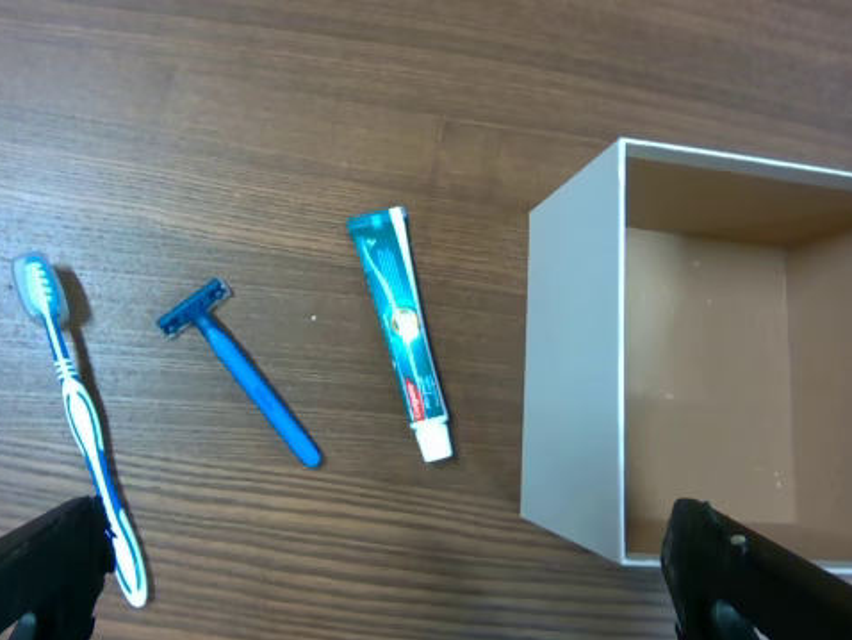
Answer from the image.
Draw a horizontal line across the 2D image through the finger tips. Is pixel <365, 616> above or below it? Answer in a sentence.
In the 2D image, pixel <365, 616> is below the finger tips.
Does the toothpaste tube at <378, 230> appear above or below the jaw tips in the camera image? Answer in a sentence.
The toothpaste tube at <378, 230> appears above the jaw tips in the camera image.
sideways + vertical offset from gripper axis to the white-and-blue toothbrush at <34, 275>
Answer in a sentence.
It's 6.9 inches to the left and 1.3 inches down in the gripper's frame.
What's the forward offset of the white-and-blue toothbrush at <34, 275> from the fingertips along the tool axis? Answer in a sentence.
For the fingertips to be even with the white-and-blue toothbrush at <34, 275>, the arm must advance 7.7 inches.
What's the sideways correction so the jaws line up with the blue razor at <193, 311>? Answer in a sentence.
To be in line with the blue razor at <193, 311>, the fingertips should slide 4.1 inches to the left.
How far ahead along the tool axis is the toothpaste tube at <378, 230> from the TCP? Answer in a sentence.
The along-axis distance from the fingertips to the toothpaste tube at <378, 230> works out to 9.9 inches.
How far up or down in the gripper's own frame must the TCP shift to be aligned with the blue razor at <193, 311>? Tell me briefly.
You'd move 2.3 inches down.
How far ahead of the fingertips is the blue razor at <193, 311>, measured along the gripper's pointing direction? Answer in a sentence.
For the fingertips to be even with the blue razor at <193, 311>, the arm must advance 8.2 inches.
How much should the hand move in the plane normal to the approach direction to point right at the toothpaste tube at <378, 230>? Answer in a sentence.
Move the gripper 0.2 inches to the left and 1.1 inches down.
